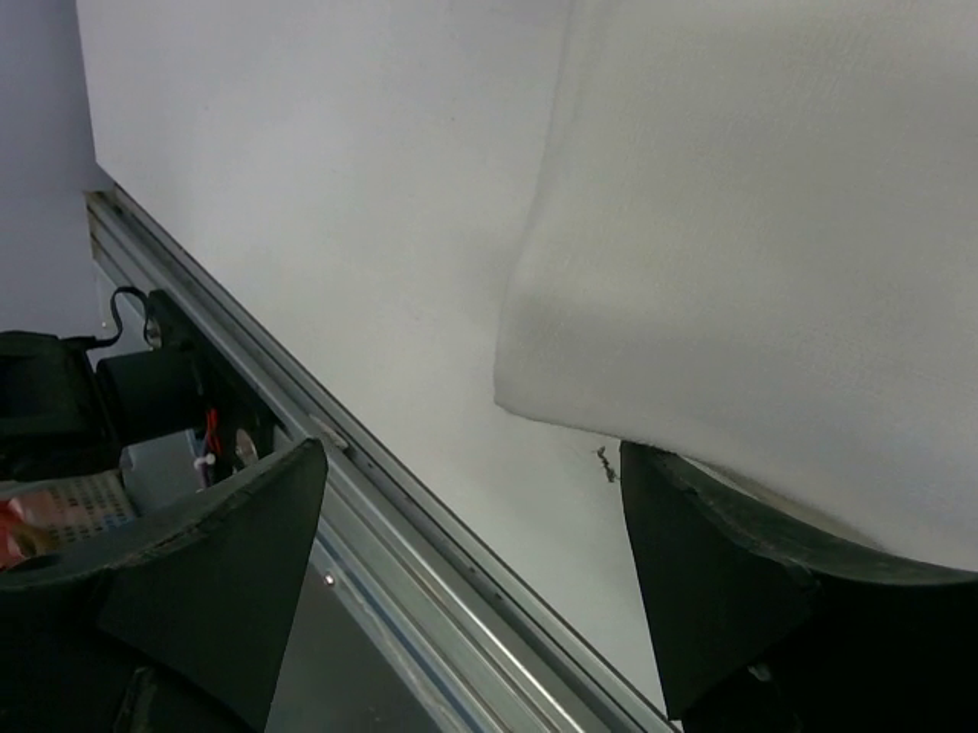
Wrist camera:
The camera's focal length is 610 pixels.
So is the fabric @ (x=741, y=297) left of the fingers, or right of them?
right
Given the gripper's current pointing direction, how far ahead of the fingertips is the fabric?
approximately 24 mm
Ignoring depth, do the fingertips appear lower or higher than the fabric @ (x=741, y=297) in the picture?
lower
